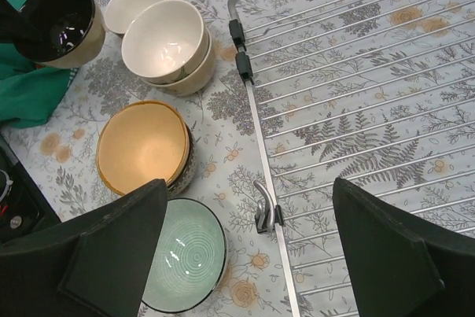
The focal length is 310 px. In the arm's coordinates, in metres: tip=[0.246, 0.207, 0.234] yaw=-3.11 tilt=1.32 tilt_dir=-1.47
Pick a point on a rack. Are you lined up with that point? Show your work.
Rack: pixel (373, 75)
Spot straight below the gripper: (304, 246)
Error right in the picture ≈ 0.104 m
Error up in the picture ≈ 0.205 m
Picture right, in the arm's axes = (cos(yaw), sin(yaw)) = (cos(-3.11), sin(-3.11)) = (-1.000, -0.032)
Picture up, in the arm's axes = (-sin(yaw), cos(yaw)) = (0.032, -1.000)
Move = error right · picture right + error up · picture up = 0.104 · (-1.000, -0.032) + 0.205 · (0.032, -1.000) = (-0.097, -0.208) m
New position = tip + move = (0.246, 0.207) + (-0.097, -0.208) = (0.149, -0.001) m
Distance to move = √((-0.097)² + (-0.208)²) = 0.230 m
Lined up (within 0.02 m)? 0.230 ≥ 0.02, so no
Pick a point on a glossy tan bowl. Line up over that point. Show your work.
Glossy tan bowl: pixel (144, 143)
Spot straight below the gripper: (304, 246)
Error right in the picture ≈ -0.189 m
Error up in the picture ≈ 0.126 m
Picture right, in the arm's axes = (cos(yaw), sin(yaw)) = (cos(-3.11), sin(-3.11)) = (-1.000, -0.032)
Picture up, in the arm's axes = (-sin(yaw), cos(yaw)) = (0.032, -1.000)
Move = error right · picture right + error up · picture up = -0.189 · (-1.000, -0.032) + 0.126 · (0.032, -1.000) = (0.193, -0.120) m
New position = tip + move = (0.246, 0.207) + (0.193, -0.120) = (0.439, 0.087) m
Distance to move = √(0.193² + (-0.120)²) = 0.227 m
Lined up before the move (within 0.02 m)? 0.227 ≥ 0.02, so no
